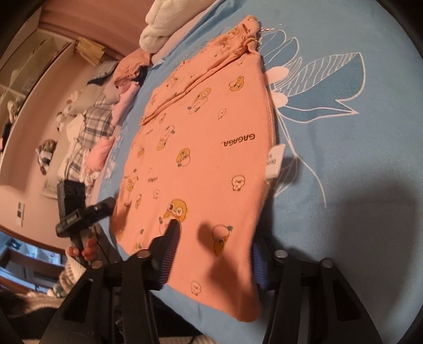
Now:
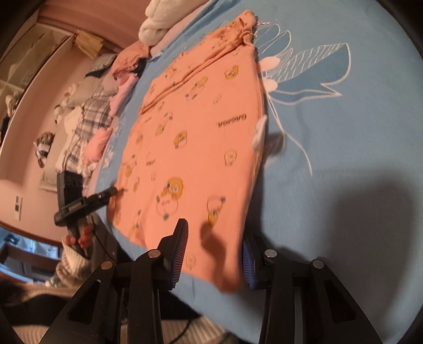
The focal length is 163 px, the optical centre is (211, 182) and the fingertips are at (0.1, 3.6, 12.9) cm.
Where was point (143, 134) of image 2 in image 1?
[144, 147]
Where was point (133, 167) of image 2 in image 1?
[135, 181]
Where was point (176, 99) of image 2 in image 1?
[178, 111]
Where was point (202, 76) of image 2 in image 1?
[205, 87]
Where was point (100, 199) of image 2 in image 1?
[96, 211]
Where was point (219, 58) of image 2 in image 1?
[223, 67]
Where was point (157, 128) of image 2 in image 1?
[159, 142]
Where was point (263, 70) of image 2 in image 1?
[271, 82]
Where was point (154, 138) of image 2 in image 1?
[156, 152]
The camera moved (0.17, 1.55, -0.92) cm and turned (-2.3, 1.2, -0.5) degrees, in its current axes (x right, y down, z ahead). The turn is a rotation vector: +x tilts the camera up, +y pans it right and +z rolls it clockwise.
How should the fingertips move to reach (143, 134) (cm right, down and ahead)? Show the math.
Match in image 1: (144, 147)
Lens distortion: small
Corrected for the turn = (144, 147) rotated by (2.3, -1.2, 0.5) degrees = (140, 139)
Parallax in y = 139 - 134 = 5 px, too small to triangulate
Depth ~ 24.1 cm
Right of the camera ~ -11.1 cm
Down from the camera ~ -7.8 cm
Offset = (right, down, depth) - fingertips = (-11.1, -7.8, 24.1) - (0.1, 3.6, 12.9) = (-11.2, -11.4, 11.2) cm
Between the fingers? no
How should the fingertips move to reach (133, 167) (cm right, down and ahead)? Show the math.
Match in image 1: (135, 181)
Lens distortion: too large to triangulate
Depth ~ 22.0 cm
Right of the camera ~ -11.3 cm
Down from the camera ~ -2.2 cm
Offset = (right, down, depth) - fingertips = (-11.3, -2.2, 22.0) - (0.1, 3.6, 12.9) = (-11.4, -5.8, 9.1) cm
Between the fingers? no
